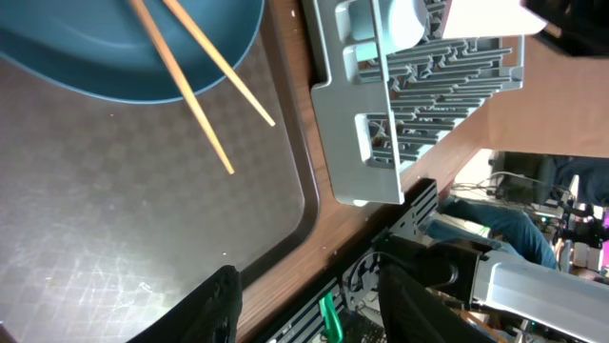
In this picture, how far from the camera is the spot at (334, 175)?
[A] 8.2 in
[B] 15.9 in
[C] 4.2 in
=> B
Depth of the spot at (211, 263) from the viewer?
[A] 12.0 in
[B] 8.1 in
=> A
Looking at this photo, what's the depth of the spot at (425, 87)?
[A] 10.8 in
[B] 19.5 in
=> B
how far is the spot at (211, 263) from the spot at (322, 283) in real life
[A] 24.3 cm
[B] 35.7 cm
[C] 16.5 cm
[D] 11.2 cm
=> C
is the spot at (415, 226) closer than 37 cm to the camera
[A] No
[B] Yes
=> A
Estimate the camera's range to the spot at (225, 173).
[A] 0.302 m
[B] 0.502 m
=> A
